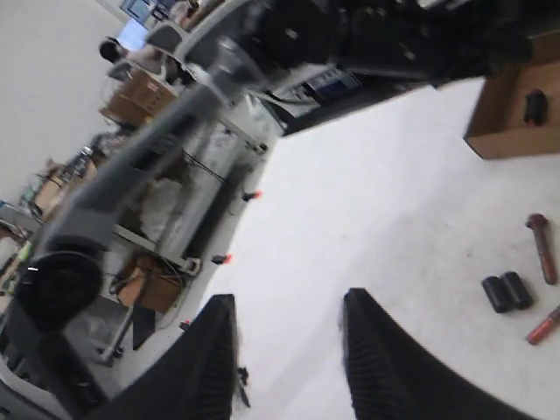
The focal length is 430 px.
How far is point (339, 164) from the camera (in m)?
0.791
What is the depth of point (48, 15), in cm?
403.5
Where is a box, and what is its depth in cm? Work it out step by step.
Position in the image: (141, 96)
Edge pixels: (121, 123), (157, 80)
Span in the image = sqrt((157 - 121)**2 + (123 - 80)**2) = 56 px
Actual span ~ 35.8 cm
Depth = focal length * actual span / span in the image = 430 * 35.8 / 56 = 274.9 cm
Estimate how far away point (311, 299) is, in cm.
64.1
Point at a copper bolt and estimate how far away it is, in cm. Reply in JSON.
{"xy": [537, 222], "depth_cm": 44.8}
